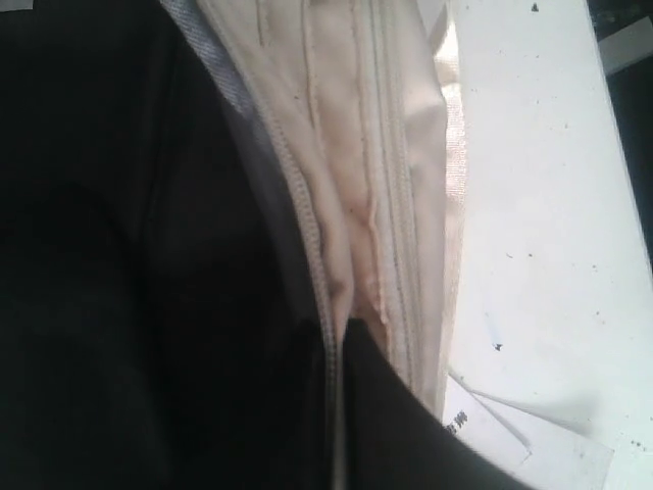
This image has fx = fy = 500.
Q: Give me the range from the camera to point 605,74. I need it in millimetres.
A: Around 255 millimetres
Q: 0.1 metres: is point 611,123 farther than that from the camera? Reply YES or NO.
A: YES
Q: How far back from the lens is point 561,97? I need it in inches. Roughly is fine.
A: Around 10 inches
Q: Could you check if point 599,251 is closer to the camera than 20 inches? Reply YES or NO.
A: YES
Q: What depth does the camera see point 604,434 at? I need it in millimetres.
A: Around 236 millimetres
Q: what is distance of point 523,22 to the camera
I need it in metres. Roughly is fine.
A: Around 0.26 metres
